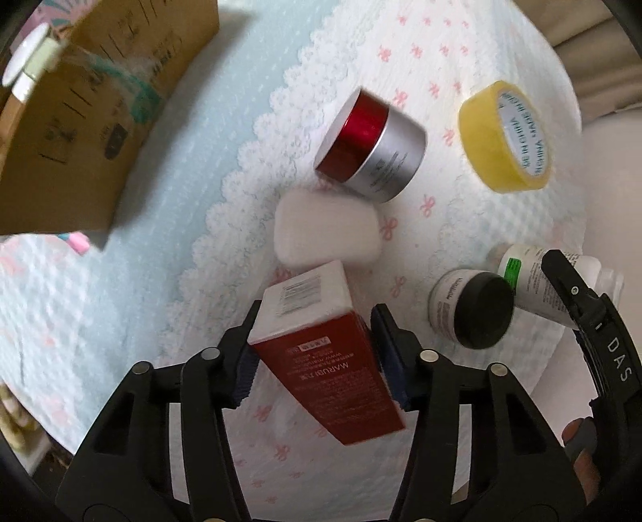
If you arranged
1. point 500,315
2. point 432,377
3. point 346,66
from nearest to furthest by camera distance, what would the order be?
1. point 432,377
2. point 500,315
3. point 346,66

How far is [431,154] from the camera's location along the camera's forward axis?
168 millimetres

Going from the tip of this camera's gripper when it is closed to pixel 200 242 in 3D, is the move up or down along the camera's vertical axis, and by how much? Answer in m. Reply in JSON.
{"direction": "up", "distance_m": 0.038}

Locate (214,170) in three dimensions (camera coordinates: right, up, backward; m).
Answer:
(-0.064, 0.046, -0.134)

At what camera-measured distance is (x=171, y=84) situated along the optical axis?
0.114 meters

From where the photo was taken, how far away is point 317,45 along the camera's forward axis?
0.470ft

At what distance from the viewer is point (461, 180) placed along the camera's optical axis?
0.573 feet

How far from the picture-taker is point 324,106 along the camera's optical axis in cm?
14.8

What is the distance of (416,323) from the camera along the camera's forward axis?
0.170 metres

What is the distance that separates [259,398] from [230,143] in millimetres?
169

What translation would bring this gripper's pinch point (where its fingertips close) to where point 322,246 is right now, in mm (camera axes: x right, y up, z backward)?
(1, 35, -2)

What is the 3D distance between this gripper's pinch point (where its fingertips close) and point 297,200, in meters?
0.061

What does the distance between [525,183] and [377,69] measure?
0.485 ft

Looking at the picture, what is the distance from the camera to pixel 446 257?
173mm

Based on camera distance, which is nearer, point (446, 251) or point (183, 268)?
point (183, 268)

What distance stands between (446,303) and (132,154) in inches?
8.87

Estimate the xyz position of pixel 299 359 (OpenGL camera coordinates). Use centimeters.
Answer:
(-0.8, -4.2, -8.5)

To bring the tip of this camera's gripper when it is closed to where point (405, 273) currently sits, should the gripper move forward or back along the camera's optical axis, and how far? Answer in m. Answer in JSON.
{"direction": "forward", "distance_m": 0.035}

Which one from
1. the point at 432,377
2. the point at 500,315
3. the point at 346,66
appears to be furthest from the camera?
the point at 346,66

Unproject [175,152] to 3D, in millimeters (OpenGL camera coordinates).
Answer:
(-91, 59, -127)

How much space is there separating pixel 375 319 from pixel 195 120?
0.156 metres

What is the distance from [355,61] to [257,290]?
0.596ft

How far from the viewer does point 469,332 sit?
0.122 meters

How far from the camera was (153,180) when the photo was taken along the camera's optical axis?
0.125m

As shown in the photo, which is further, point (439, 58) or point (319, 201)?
point (439, 58)

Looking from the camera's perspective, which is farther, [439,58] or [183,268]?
[439,58]

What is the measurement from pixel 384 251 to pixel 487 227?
0.360 ft
